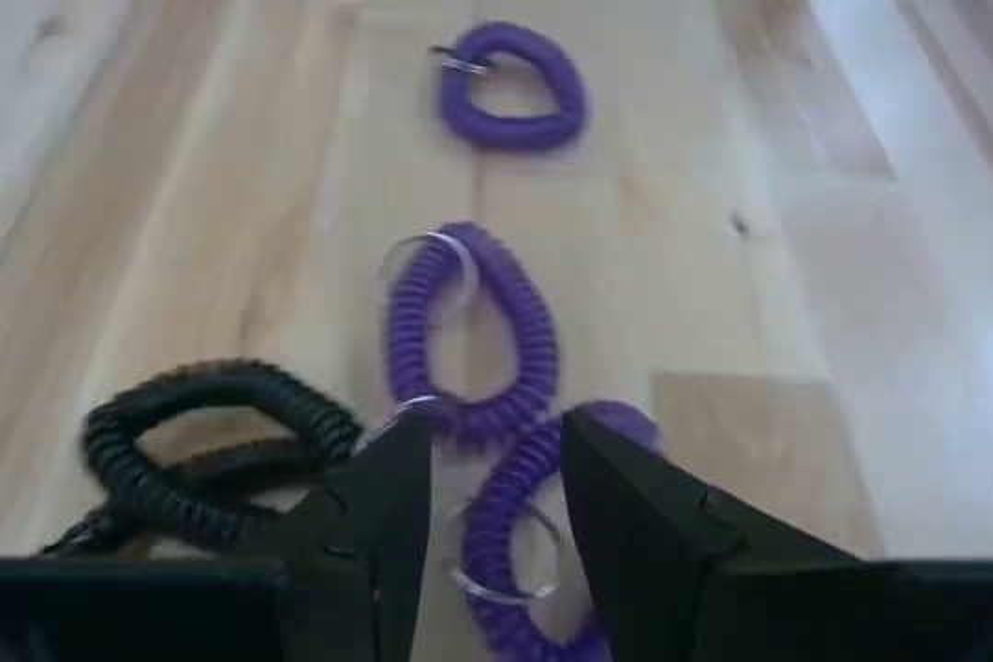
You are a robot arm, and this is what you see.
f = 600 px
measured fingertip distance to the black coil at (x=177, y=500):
6.1 centimeters
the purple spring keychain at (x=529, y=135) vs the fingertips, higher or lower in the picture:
higher
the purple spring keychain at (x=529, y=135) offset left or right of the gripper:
right: 1.4 centimeters
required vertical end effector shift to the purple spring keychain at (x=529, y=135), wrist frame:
up: 5.1 centimeters
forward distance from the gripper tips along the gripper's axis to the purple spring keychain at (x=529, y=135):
8.9 centimeters
